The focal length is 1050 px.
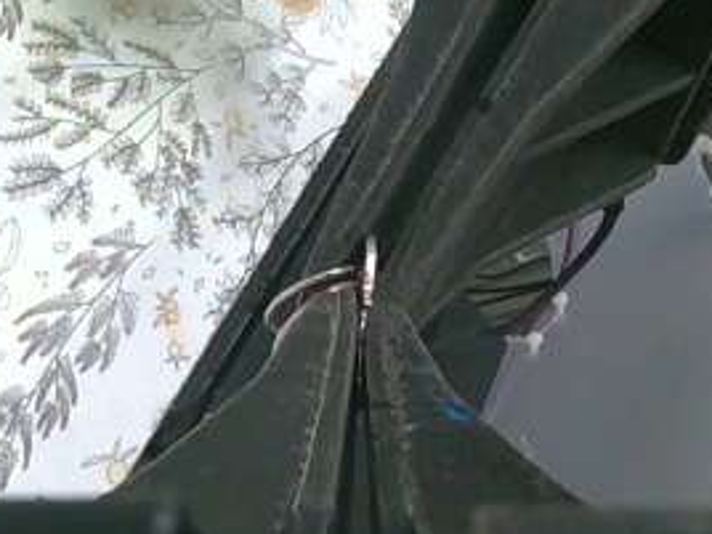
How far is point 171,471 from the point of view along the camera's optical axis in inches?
3.46

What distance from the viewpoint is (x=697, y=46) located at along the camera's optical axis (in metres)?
0.176

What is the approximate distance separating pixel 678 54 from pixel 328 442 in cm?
11.3

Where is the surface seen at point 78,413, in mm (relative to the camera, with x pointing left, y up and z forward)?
(95, -50, 362)

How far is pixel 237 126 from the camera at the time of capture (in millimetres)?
451

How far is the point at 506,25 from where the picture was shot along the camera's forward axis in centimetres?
15.9

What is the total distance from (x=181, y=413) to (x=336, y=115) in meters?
0.173

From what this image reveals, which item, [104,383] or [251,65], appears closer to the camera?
[104,383]

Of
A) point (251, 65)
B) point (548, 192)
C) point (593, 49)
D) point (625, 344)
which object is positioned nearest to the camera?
point (593, 49)

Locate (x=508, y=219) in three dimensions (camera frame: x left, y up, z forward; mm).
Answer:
(-26, 8, 177)

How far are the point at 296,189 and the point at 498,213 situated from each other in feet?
0.986

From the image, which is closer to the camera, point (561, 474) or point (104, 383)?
point (561, 474)

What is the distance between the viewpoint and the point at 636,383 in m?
0.622

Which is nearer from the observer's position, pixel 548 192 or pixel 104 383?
pixel 548 192

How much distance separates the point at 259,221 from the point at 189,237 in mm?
38

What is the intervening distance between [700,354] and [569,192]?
0.539 m

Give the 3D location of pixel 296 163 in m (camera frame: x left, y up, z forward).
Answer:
(0.027, 0.047, 0.469)

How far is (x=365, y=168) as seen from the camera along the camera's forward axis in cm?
15.8

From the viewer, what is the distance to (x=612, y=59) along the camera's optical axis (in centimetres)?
17.4

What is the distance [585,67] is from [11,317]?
0.840ft

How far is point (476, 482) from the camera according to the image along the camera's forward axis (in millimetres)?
84

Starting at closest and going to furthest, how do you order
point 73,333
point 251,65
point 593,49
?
1. point 593,49
2. point 73,333
3. point 251,65

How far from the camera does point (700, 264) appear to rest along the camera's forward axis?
2.382 ft
